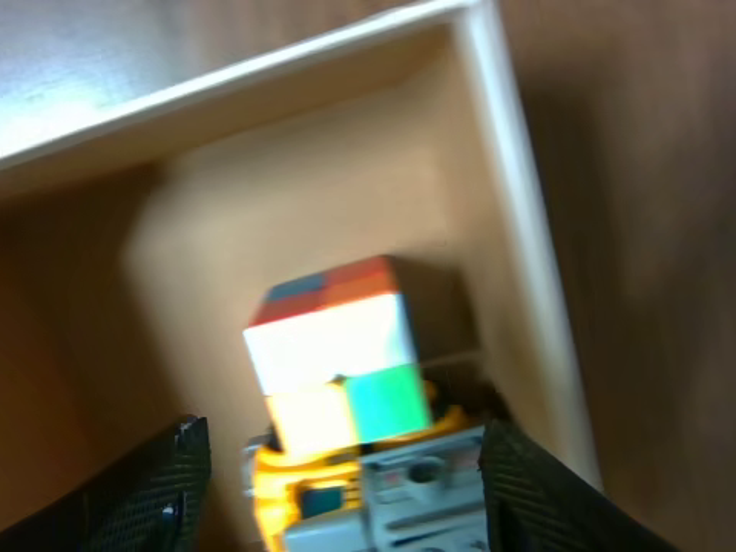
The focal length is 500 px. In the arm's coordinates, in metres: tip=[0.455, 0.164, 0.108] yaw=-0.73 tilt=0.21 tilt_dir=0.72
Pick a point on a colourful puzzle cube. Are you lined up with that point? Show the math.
Colourful puzzle cube: pixel (327, 335)
Where the gripper would land: (336, 331)
Error right in the picture ≈ -0.003 m
Error up in the picture ≈ -0.001 m
Picture right, in the arm's axes = (cos(yaw), sin(yaw)) = (cos(-0.73), sin(-0.73)) = (0.745, -0.667)
Picture up, in the arm's axes = (-sin(yaw), cos(yaw)) = (0.667, 0.745)
Move = error right × picture right + error up × picture up = -0.003 × (0.745, -0.667) + (-0.001) × (0.667, 0.745) = (-0.003, 0.001) m
Target = tip + move = (0.455, 0.164) + (-0.003, 0.001) = (0.452, 0.165) m
Distance to move = √((-0.003)² + 0.001²) = 0.003 m
Lined up (within 0.02 m)? 0.003 < 0.02, so yes
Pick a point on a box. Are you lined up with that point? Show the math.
Box: pixel (72, 261)
Where the gripper would land: (336, 331)
Error right in the picture ≈ -0.111 m
Error up in the picture ≈ 0.013 m
Picture right, in the arm's axes = (cos(yaw), sin(yaw)) = (cos(-0.73), sin(-0.73)) = (0.745, -0.667)
Picture up, in the arm's axes = (-sin(yaw), cos(yaw)) = (0.667, 0.745)
Move = error right × picture right + error up × picture up = -0.111 × (0.745, -0.667) + 0.013 × (0.667, 0.745) = (-0.074, 0.084) m
Target = tip + move = (0.455, 0.164) + (-0.074, 0.084) = (0.381, 0.248) m
Distance to move = √((-0.074)² + 0.084²) = 0.112 m
Lined up (within 0.02 m)? 0.112 ≥ 0.02, so no
